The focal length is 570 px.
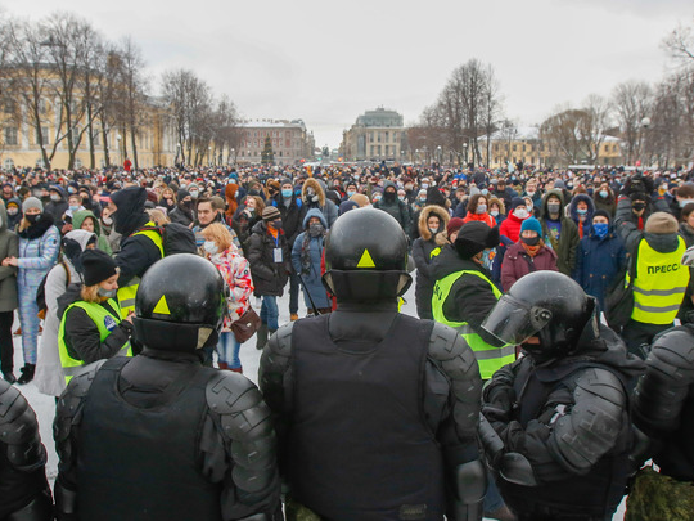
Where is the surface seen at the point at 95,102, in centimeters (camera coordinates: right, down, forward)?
(-1926, -1212, 4283)

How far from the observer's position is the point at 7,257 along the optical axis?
5541mm

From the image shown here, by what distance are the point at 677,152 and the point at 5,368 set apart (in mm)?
69056

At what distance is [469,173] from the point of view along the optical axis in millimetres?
29819

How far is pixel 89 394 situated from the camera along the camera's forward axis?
1.85 m

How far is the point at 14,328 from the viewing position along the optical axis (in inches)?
306

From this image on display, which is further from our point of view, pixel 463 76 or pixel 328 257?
pixel 463 76

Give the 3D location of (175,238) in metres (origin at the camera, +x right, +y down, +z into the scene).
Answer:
(-1.55, -0.20, 5.06)

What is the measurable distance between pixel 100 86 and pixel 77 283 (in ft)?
148

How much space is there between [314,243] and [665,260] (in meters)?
3.68

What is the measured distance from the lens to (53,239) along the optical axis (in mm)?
5707

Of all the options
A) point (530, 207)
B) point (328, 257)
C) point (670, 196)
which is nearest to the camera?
point (328, 257)

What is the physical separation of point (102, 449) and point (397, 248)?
1.20m

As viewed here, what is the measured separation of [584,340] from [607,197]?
8820 millimetres

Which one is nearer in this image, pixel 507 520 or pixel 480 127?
pixel 507 520

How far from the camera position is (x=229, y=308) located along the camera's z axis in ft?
17.3

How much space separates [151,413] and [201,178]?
72.4 feet

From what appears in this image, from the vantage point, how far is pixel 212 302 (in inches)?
79.9

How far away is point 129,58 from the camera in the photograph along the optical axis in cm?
4746

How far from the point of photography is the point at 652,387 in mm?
2352

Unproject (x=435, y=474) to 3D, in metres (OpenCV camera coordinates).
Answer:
(0.30, 0.73, 1.95)

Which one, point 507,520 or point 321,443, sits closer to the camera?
point 321,443

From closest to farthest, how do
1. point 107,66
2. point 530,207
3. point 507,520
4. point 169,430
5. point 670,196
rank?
point 169,430 → point 507,520 → point 530,207 → point 670,196 → point 107,66
